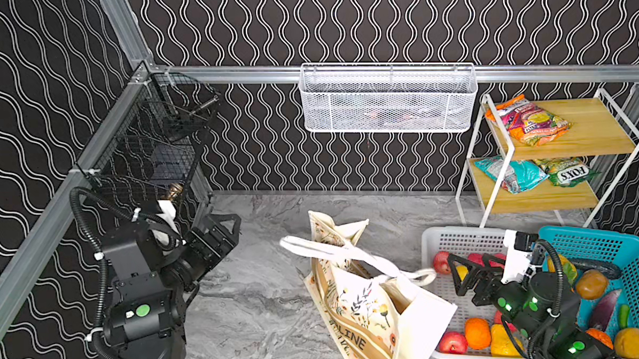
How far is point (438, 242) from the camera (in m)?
1.02
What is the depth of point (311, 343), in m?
0.93
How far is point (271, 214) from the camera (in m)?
1.17
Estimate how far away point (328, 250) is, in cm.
74.6
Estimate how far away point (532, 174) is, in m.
1.00
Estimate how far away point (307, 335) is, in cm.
94.0
